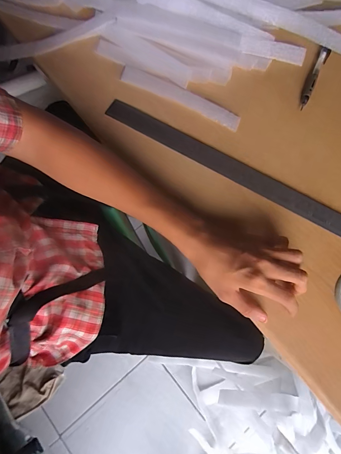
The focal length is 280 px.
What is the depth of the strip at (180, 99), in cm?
42.0
